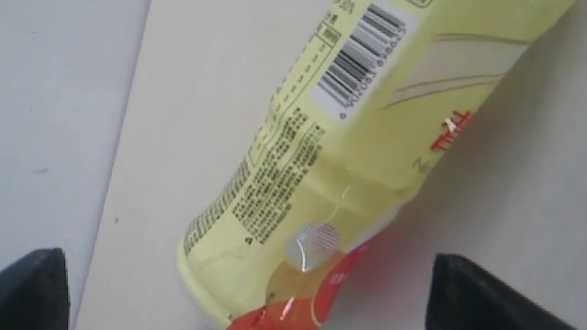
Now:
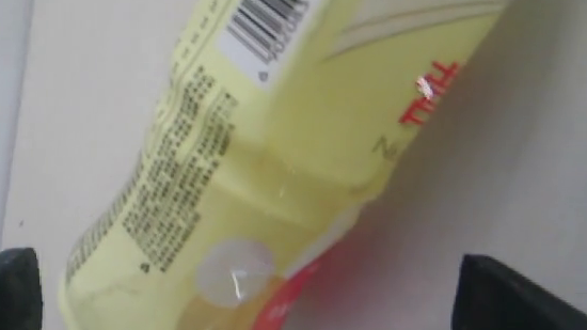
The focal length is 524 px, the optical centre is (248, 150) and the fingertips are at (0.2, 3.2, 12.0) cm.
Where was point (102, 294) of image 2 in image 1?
[216, 258]
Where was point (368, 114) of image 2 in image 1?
[410, 142]
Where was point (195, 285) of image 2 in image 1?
[283, 254]
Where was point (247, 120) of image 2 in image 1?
[330, 143]
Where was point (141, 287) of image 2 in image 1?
[245, 254]
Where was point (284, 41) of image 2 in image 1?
[358, 94]
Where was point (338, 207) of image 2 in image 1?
[385, 204]
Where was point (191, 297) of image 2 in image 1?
[280, 262]
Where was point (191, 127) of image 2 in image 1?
[289, 147]
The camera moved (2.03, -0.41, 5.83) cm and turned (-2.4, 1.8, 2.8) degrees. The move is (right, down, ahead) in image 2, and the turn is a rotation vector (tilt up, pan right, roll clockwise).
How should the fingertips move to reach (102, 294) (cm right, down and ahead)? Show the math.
In image 1: (216, 258)
Lens distortion: small
Without the rotation = (216, 258) rotated by (2.4, -1.8, -2.8) degrees = (205, 237)
Disparity in x = 205 − 102 = 103 px
Pixels from centre = 205 − 248 = -43 px
Depth = (focal length × move right − pixels from centre × move ahead) ÷ disparity = (524 × 2.03 − (-43) × 5.83) ÷ 103 = (1063.72 − (-250.69)) ÷ 103 = 1314.41 ÷ 103 = 12.8 cm
Right of the camera = (x − centre x) × depth ÷ focal length = (102 − 248) × 12.8 ÷ 524 = -3.6 cm
Down from the camera = (y − centre y) × depth ÷ focal length = (294 − 150) × 12.8 ÷ 524 = 3.5 cm
From the fingertips = (right, down, depth) − fingertips = (-3.6, 3.5, 12.8) − (0.2, 3.2, 12.0) = (-3.8, 0.3, 0.8) cm
Between the fingers? maybe
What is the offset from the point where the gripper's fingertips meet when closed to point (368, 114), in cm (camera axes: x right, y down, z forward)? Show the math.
In image 1: (410, 142)
Lens distortion: small
Without the rotation = (410, 142) rotated by (2.4, -1.8, -2.8) degrees = (391, 113)
Disparity in x = 391 − 368 = 23 px
Pixels from centre = 391 − 248 = 143 px
Depth = (focal length × move right − pixels from centre × move ahead) ÷ disparity = (524 × 2.03 − 143 × 5.83) ÷ 23 = (1063.72 − 833.69) ÷ 23 = 230.03 ÷ 23 = 10.0 cm
Right of the camera = (x − centre x) × depth ÷ focal length = (368 − 248) × 10.0 ÷ 524 = 2.3 cm
Down from the camera = (y − centre y) × depth ÷ focal length = (114 − 150) × 10.0 ÷ 524 = -0.7 cm
From the fingertips = (right, down, depth) − fingertips = (2.3, -0.7, 10.0) − (0.2, 3.2, 12.0) = (2.1, -3.9, -2.0) cm
Between the fingers? no
